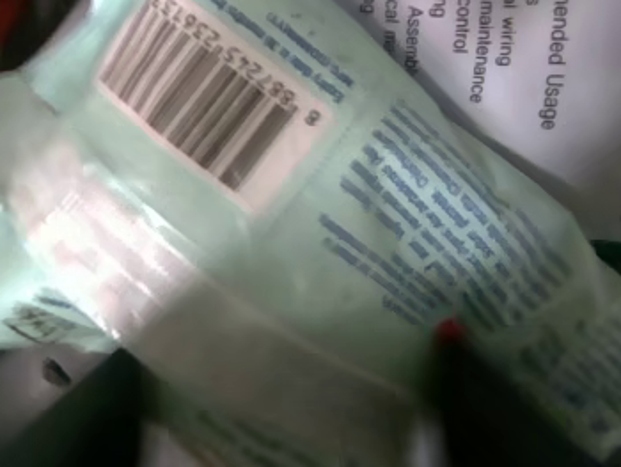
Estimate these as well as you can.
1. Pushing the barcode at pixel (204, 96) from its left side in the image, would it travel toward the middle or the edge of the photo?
The middle
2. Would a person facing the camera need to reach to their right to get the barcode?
Yes
